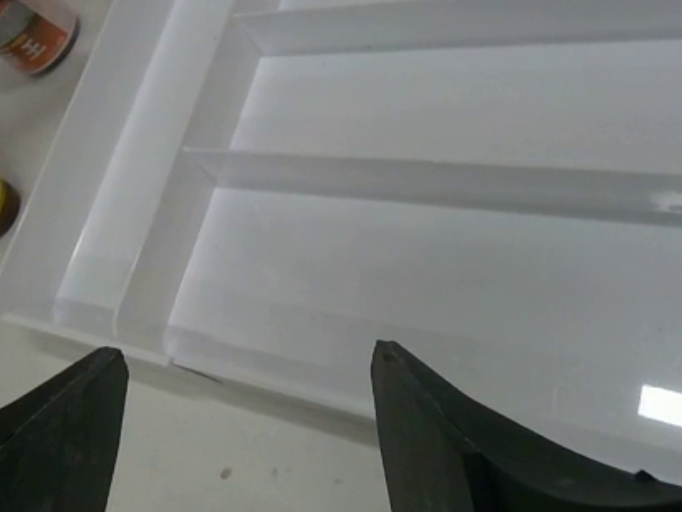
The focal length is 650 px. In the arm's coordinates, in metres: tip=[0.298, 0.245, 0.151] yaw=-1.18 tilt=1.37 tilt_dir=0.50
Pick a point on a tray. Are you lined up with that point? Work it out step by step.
Tray: pixel (467, 118)
Where the gripper would land if lowered vertically: (422, 456)
Offset right in the picture ≈ 0.041 m
Offset up in the picture ≈ 0.142 m
Picture right, in the arm's axes = (cos(yaw), sin(yaw)) = (cos(-1.18), sin(-1.18)) = (0.381, -0.925)
Picture up, in the arm's axes = (-sin(yaw), cos(yaw)) = (0.925, 0.381)
Move = offset right · picture right + offset up · picture up = 0.041 · (0.381, -0.925) + 0.142 · (0.925, 0.381) = (0.147, 0.016) m
Target = tip + move = (0.298, 0.245) + (0.147, 0.016) = (0.445, 0.261) m
Length of the move = √(0.147² + 0.016²) = 0.148 m
Lined up (within 0.02 m)? 0.148 ≥ 0.02, so no
